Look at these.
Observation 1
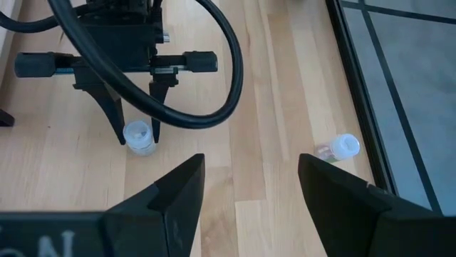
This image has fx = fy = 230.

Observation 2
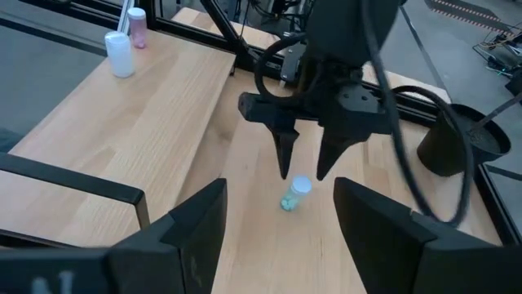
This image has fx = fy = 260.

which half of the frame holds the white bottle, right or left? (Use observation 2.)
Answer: Left
